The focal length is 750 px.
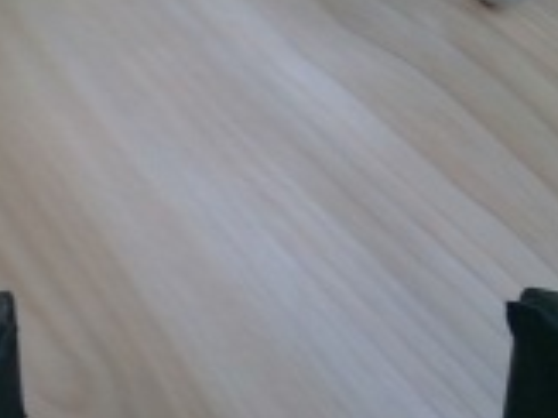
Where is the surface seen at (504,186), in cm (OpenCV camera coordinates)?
(5.3, -0.5, 18.3)

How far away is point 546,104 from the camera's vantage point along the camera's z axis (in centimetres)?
19.8

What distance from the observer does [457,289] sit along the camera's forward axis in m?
0.17

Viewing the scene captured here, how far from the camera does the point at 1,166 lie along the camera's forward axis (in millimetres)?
167

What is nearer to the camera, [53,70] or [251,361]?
[251,361]

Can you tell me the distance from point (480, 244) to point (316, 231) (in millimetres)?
37

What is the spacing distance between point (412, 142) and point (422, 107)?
1.1 centimetres

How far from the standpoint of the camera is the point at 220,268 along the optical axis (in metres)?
0.16

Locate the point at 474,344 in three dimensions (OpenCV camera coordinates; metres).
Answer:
(0.041, 0.029, 0.162)

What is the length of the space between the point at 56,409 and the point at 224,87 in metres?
0.09

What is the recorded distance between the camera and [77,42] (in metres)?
0.19

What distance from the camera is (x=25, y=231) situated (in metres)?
0.16

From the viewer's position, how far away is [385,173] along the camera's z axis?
0.18 metres

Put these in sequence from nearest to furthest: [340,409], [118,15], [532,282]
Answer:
[340,409] → [532,282] → [118,15]

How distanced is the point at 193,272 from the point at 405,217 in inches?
2.00

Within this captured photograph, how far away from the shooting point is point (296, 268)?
0.17 metres

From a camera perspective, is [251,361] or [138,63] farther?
[138,63]

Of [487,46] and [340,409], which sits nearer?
[340,409]

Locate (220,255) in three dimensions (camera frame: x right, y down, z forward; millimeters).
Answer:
(-13, 10, 164)

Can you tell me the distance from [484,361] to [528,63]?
0.276 ft

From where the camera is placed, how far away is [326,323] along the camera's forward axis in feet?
0.52

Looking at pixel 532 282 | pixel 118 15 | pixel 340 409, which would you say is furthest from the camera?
pixel 118 15
